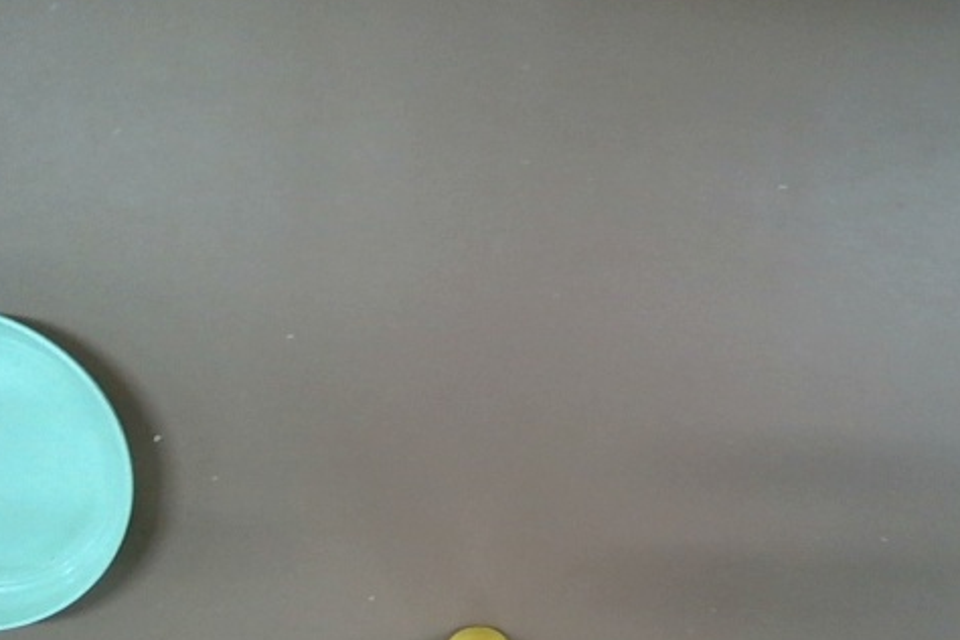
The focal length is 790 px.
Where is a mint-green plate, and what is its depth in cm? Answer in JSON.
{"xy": [17, 448], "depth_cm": 47.6}
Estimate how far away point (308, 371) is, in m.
0.484
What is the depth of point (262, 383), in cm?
48.4
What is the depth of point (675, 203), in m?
0.480
